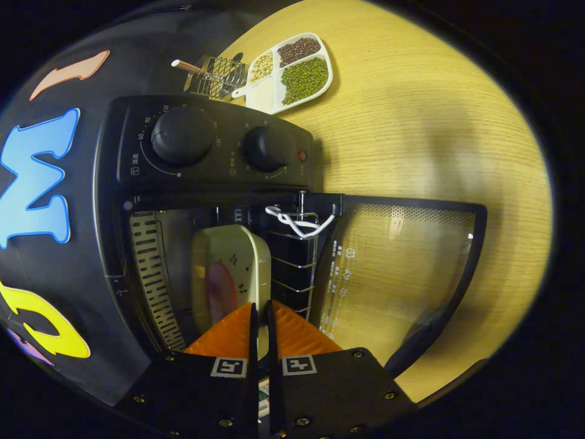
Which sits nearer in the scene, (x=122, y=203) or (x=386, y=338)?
(x=122, y=203)

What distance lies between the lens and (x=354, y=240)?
0.566ft

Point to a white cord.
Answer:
[317, 231]

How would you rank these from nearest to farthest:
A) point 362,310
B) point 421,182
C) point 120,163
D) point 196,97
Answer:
point 120,163
point 196,97
point 421,182
point 362,310

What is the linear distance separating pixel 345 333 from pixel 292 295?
0.087 m

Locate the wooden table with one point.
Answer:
[415,122]

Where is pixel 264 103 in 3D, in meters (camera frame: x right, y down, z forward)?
(-0.031, -0.179, 0.220)

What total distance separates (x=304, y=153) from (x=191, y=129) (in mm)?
103

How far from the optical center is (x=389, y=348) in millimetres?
143

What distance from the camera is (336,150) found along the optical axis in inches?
7.00

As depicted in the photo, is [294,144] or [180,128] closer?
[180,128]

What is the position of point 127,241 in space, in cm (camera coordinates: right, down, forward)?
(-9.2, 1.4, 8.0)

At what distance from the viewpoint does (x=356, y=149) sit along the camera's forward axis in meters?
0.163

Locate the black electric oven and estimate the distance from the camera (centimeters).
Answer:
[208,146], 9.9 centimeters

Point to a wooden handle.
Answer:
[187,66]

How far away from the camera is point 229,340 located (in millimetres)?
82

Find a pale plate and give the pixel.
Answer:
[230,268]

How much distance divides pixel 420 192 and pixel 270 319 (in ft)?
0.498

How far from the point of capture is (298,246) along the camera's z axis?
16.6 cm

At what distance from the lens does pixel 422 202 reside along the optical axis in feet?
0.428

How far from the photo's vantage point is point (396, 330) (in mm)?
142

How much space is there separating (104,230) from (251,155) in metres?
0.106
